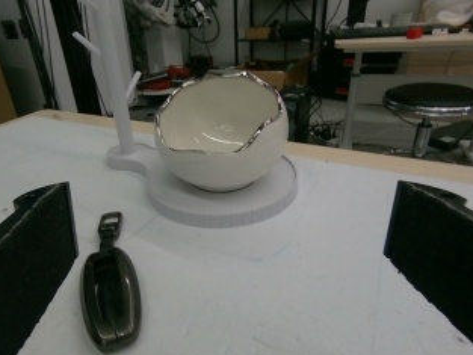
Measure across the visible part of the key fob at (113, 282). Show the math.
True span ~ 4.0 cm
Edge pixels: (82, 282), (136, 282)
Span in the image = 136 - 82 = 54 px
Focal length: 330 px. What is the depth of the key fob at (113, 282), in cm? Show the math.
Depth = focal length * true span / span in the image = 330 * 4.0 / 54 = 24.4 cm
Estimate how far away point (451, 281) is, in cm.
6.9
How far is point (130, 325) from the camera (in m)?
0.207
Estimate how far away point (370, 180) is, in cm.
36.0
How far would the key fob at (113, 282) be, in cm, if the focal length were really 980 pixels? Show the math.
Depth = focal length * true span / span in the image = 980 * 4.0 / 54 = 72.6 cm
